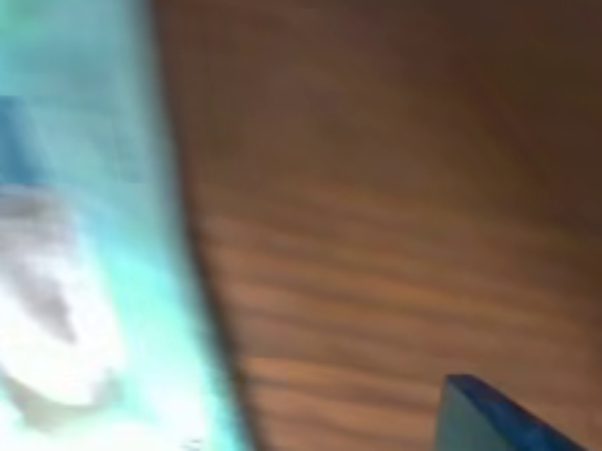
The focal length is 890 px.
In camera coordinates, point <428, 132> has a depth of 20cm.
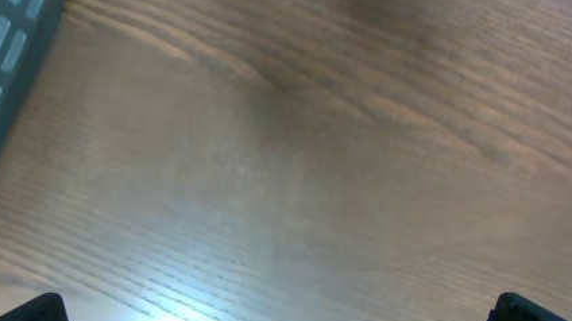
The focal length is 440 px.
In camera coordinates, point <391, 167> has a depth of 32cm.
